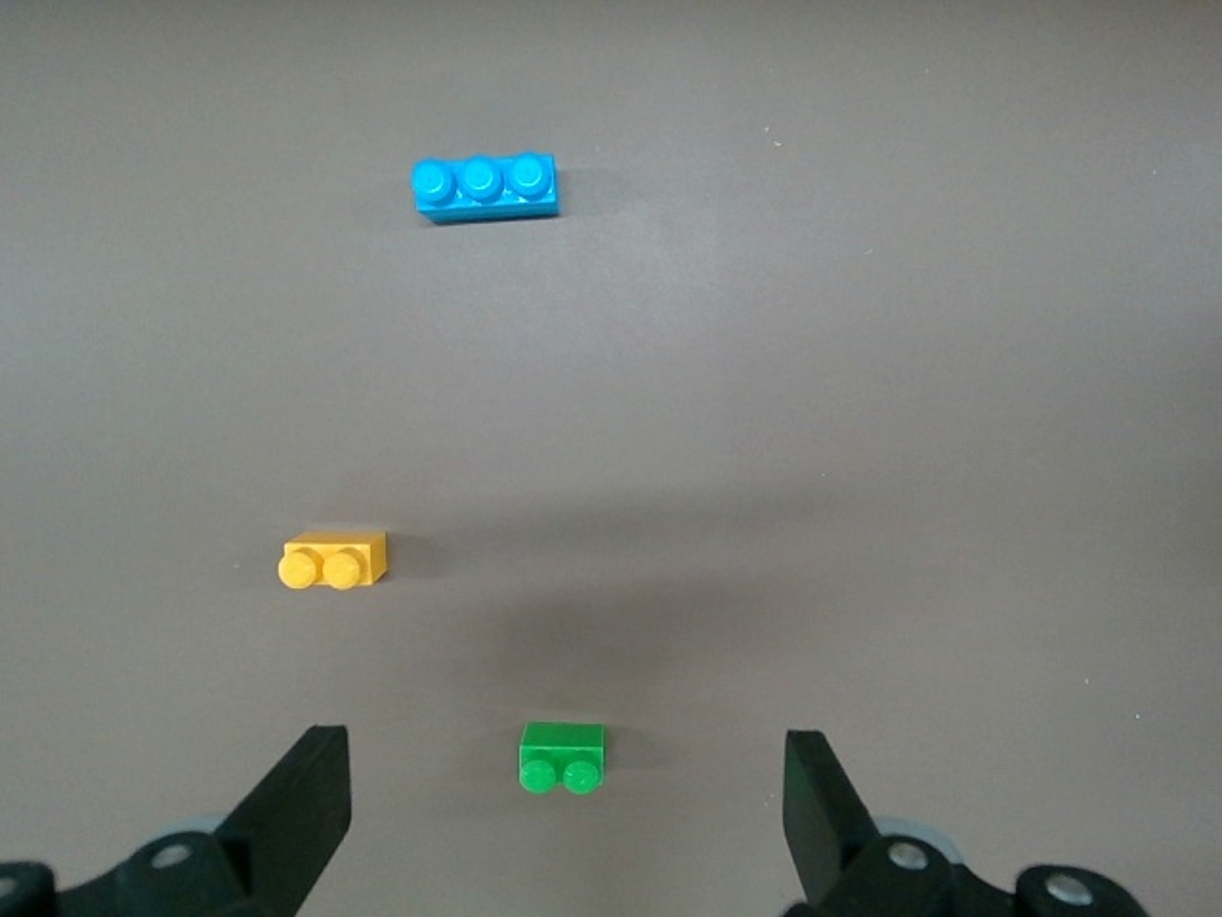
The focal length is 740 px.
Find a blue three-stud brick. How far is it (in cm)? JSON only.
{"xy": [482, 186], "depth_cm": 48.5}
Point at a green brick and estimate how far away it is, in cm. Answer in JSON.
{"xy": [558, 753], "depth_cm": 55.4}
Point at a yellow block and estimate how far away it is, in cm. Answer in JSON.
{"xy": [337, 558], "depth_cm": 52.0}
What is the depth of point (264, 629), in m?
0.580
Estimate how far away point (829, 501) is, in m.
0.569
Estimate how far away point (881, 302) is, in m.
0.546
